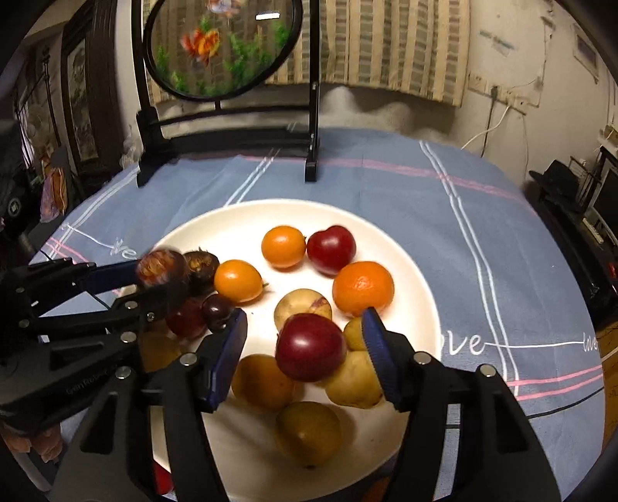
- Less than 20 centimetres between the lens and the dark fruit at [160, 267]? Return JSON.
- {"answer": true}
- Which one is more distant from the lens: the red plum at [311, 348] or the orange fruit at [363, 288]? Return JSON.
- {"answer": "orange fruit"}
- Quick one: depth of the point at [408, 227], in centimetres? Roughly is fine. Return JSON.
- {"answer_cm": 25}
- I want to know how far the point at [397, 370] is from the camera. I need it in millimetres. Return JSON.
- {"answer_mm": 70}
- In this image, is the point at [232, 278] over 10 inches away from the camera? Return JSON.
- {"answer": false}
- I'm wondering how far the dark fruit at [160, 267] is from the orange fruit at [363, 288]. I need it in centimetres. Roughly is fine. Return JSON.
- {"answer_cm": 14}
